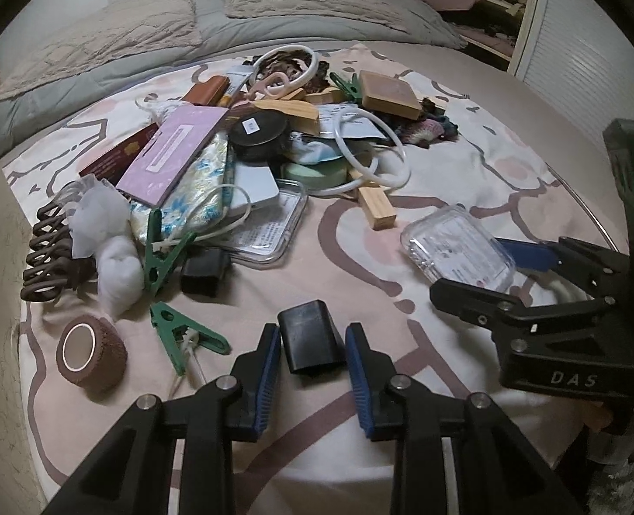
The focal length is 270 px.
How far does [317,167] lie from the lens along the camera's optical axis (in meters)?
0.194

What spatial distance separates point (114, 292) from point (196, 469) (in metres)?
0.119

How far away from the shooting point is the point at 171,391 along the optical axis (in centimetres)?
11.0

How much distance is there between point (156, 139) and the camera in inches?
7.12

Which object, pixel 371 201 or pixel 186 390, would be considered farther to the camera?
pixel 371 201

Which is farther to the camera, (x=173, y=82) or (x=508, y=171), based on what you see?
(x=173, y=82)

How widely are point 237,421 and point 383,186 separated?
0.609 feet

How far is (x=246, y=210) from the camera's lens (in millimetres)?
163

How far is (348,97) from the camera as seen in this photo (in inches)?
9.91

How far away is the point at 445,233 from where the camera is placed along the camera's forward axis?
170 mm

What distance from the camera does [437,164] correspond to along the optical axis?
0.241 metres

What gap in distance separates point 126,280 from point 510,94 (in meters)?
0.928

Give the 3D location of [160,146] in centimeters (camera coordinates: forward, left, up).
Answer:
(17.6, 12.5, 9.1)

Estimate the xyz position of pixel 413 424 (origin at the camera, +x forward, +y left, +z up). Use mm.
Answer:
(59, -26, -45)

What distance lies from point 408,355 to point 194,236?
130 mm

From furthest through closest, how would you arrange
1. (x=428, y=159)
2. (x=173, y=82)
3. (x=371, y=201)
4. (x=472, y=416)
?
(x=173, y=82)
(x=428, y=159)
(x=371, y=201)
(x=472, y=416)

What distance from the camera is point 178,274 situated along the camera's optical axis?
14.9 centimetres

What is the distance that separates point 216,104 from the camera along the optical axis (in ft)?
0.808

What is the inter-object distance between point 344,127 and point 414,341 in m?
0.169

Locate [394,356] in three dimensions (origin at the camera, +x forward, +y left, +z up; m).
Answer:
(0.127, -0.040, -0.050)

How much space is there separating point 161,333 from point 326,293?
92 millimetres

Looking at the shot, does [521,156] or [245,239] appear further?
[521,156]

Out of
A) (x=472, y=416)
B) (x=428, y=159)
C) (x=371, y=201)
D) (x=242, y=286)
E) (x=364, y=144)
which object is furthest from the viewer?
(x=428, y=159)
